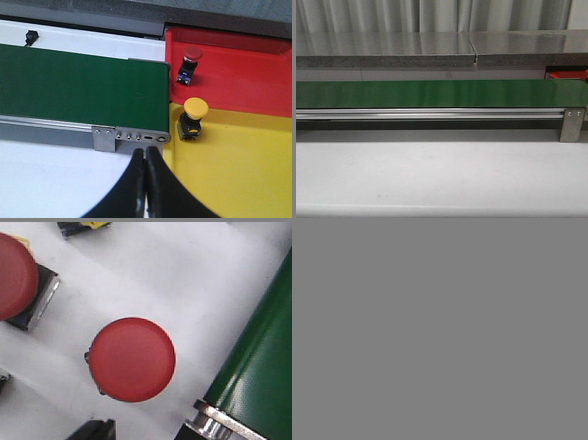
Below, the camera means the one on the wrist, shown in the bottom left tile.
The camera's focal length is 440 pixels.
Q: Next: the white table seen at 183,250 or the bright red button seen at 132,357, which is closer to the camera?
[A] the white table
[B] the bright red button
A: [B] the bright red button
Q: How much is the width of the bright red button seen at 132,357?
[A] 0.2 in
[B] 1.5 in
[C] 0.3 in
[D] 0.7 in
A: [B] 1.5 in
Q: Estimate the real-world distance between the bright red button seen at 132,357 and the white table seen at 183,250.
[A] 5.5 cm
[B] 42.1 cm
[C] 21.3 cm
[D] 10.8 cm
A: [D] 10.8 cm
